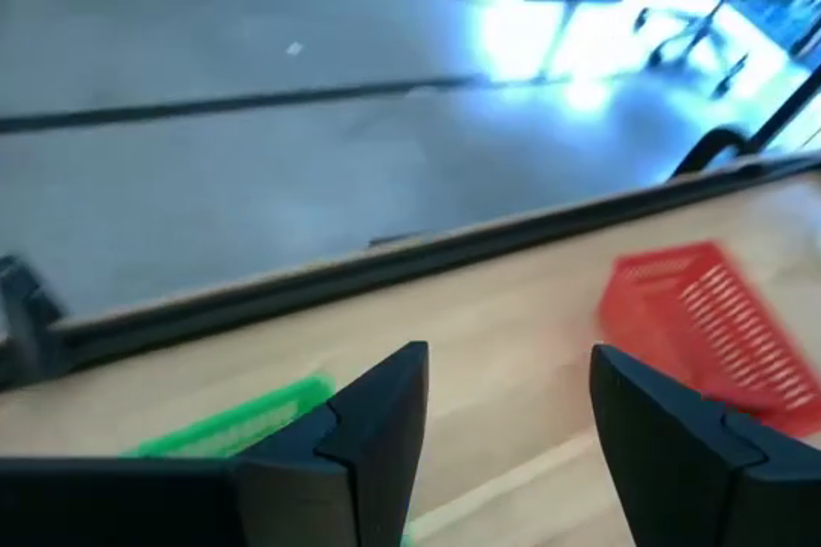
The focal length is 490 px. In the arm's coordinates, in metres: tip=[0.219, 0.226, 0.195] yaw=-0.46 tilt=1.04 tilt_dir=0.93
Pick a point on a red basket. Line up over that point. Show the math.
Red basket: at (686, 318)
Spot straight below the gripper: (373, 535)
Gap right in the picture ≈ 0.241 m
Gap up in the picture ≈ 0.175 m
Picture right, in the arm's axes = (cos(yaw), sin(yaw)) = (cos(-0.46), sin(-0.46)) = (0.896, -0.444)
Picture up, in the arm's axes = (-sin(yaw), cos(yaw)) = (0.444, 0.896)
Move = gap right × picture right + gap up × picture up = 0.241 × (0.896, -0.444) + 0.175 × (0.444, 0.896) = (0.294, 0.050) m
New position = tip + move = (0.219, 0.226) + (0.294, 0.050) = (0.513, 0.276) m
Distance to move = √(0.294² + 0.050²) = 0.298 m
Lined up before the move (within 0.02 m)? 0.298 ≥ 0.02, so no
